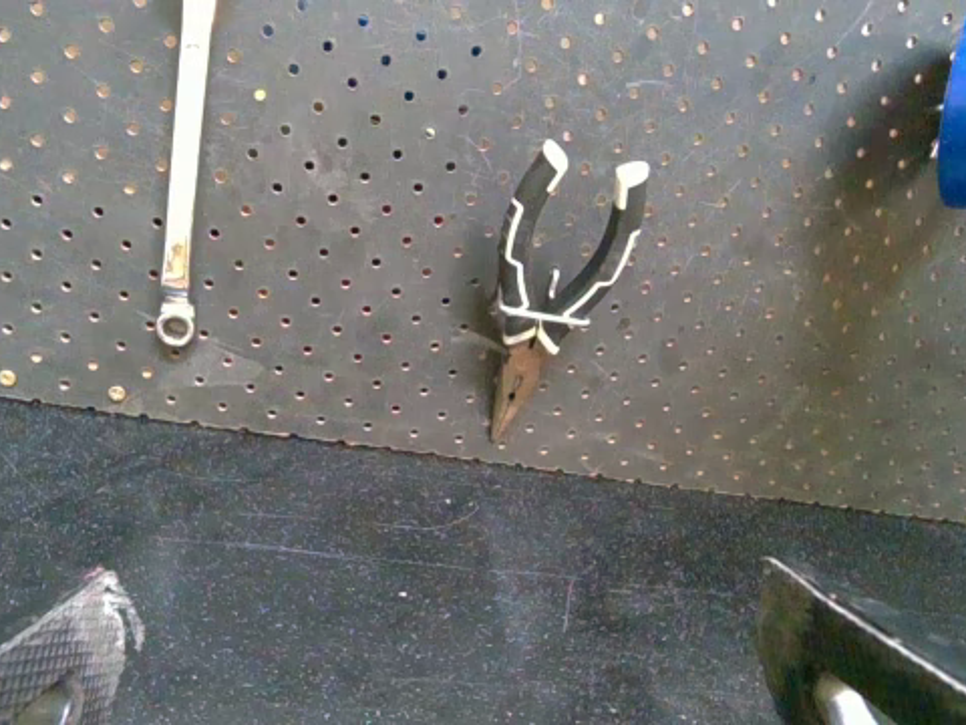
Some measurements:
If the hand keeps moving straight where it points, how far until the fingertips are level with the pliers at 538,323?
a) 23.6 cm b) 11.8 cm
a
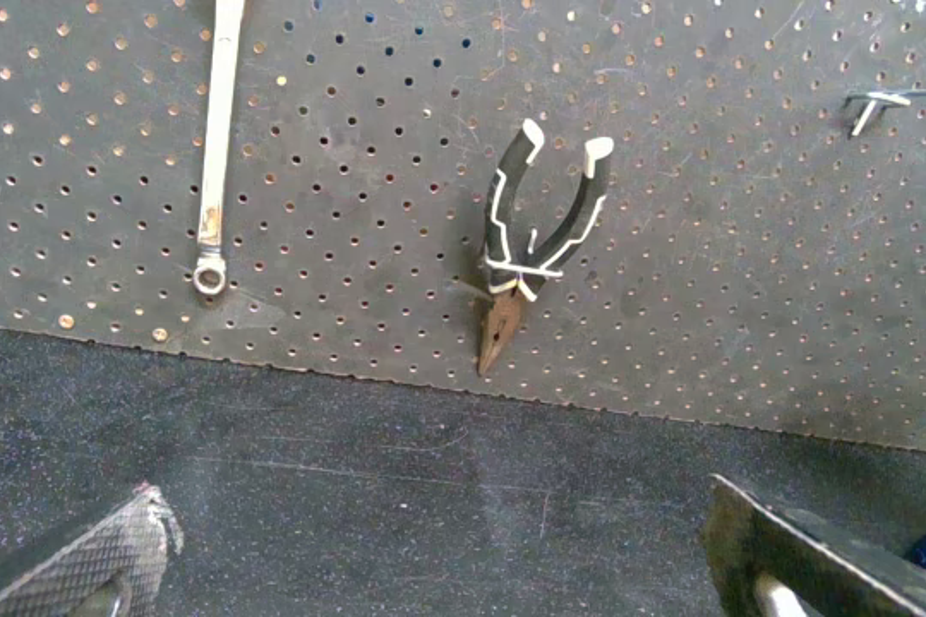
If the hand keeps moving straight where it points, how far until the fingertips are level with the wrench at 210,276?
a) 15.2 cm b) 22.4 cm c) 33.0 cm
b
